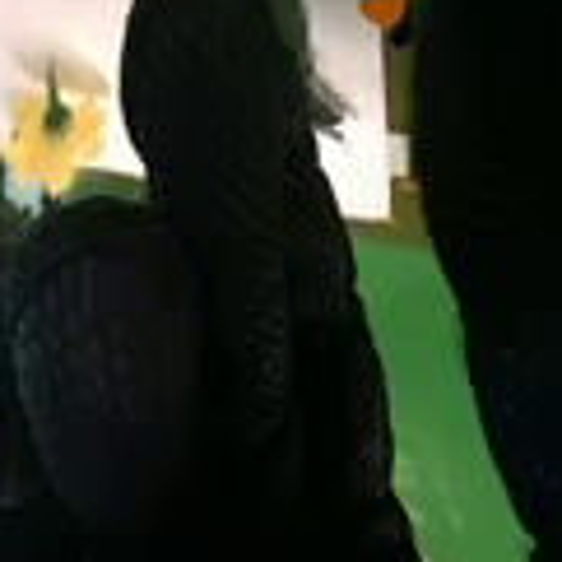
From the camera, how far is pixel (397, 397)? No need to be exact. That's 1236 mm.
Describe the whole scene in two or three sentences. Large, dark, textured shapes fill much of the view, probably parts of a gripper or gloved hand. Behind them are a green surface and a pale, whitish area, with a yellow flower at the upper left and a bit of orange at the top. The picture is blurry and the foreground is very dark.
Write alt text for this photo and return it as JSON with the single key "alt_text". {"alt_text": "Close-up of dark, textured shapes in front of a green surface, with a yellow flower at the upper left."}
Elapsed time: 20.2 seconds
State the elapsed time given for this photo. The elapsed time is 20.2 seconds.
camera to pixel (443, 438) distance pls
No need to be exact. Around 1199 mm.
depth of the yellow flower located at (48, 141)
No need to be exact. 202 mm.
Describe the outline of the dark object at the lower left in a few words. A rounded, upright oval
